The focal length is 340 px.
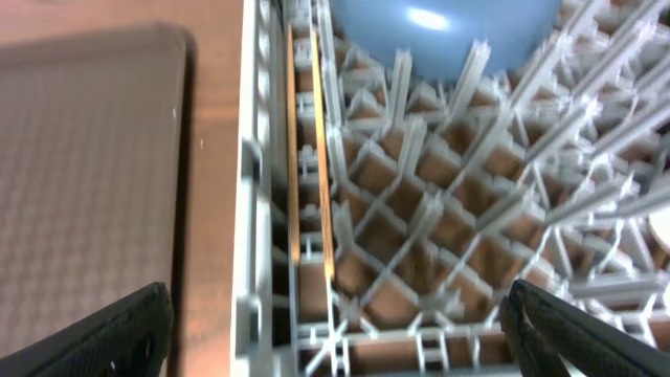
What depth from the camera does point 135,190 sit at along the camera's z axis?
12.28 inches

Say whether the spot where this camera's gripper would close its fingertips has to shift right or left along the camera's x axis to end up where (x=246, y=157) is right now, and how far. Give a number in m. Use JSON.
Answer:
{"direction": "left", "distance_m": 0.052}

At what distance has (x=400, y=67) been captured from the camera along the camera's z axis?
23.5 centimetres

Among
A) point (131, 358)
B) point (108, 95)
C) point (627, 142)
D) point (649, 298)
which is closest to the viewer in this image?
point (131, 358)

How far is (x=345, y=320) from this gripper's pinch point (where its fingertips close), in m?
0.161

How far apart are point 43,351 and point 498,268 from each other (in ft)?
0.891

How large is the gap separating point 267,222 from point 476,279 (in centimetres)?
15.8

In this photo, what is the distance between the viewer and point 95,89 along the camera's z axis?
36.1cm

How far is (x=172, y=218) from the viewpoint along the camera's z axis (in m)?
0.298

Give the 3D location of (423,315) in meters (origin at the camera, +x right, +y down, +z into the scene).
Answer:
(0.066, 0.092, 0.243)

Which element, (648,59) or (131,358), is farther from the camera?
(648,59)

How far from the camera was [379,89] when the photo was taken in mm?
318

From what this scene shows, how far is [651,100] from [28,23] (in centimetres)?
66.3

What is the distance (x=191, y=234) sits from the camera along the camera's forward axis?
0.294 metres

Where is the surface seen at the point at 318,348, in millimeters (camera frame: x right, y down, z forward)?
(-9, 114, 240)

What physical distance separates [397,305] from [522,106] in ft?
0.648

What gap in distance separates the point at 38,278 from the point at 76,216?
0.058 metres

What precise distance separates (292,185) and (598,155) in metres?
0.246

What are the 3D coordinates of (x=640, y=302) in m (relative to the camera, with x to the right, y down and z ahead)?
(0.210, 0.078, 0.229)

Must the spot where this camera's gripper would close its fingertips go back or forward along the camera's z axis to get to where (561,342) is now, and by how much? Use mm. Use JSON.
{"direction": "back", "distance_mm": 22}

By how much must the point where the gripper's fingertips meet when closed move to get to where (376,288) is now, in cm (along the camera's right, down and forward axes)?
(3.4, 4.2, 16.3)

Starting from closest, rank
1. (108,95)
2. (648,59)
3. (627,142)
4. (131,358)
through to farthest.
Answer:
1. (131,358)
2. (627,142)
3. (648,59)
4. (108,95)

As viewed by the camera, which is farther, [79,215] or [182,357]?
[79,215]

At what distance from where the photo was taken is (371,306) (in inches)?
10.18

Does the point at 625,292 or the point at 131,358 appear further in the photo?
the point at 625,292

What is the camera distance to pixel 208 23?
0.385 metres

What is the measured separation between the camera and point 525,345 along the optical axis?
8.6 centimetres
